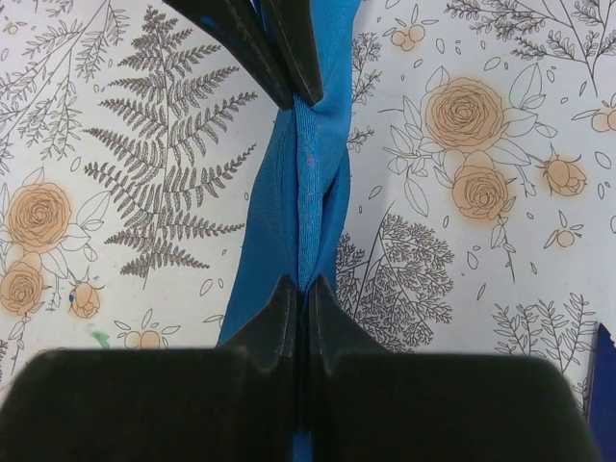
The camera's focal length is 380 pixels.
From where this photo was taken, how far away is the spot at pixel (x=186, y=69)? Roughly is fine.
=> Roughly 21 centimeters from the viewpoint.
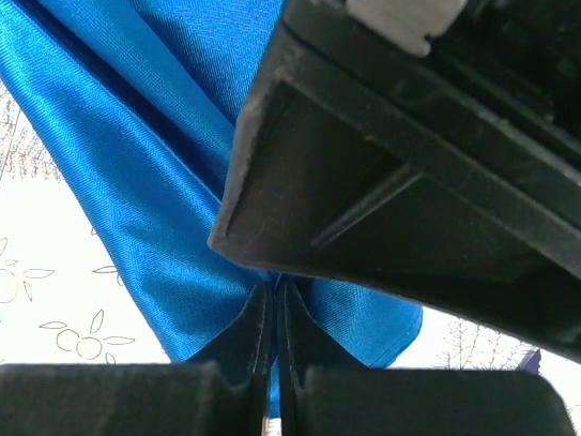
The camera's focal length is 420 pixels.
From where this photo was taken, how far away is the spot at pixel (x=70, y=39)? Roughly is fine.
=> Roughly 12 centimeters from the viewpoint.
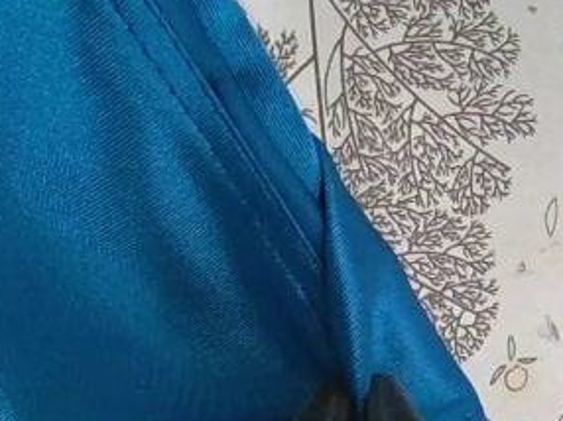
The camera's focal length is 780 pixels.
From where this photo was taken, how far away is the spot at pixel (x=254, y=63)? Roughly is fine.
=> Roughly 14 centimeters from the viewpoint.
